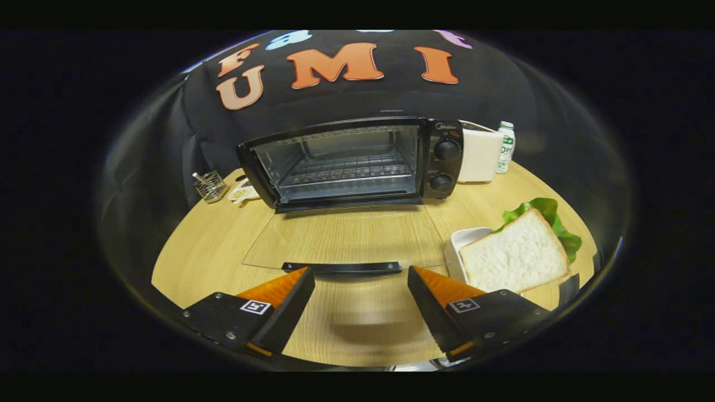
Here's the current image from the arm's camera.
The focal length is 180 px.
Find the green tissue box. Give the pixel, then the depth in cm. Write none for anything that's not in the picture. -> none
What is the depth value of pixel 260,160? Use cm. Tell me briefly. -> Pixel 260,160 is at a depth of 28.3 cm.
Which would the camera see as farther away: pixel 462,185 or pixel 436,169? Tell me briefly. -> Of pixel 462,185 and pixel 436,169, the more distant from the viewpoint is pixel 462,185.
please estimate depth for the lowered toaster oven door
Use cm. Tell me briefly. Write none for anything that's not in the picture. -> The estimated depth of the lowered toaster oven door from the camera is 30.8 cm.
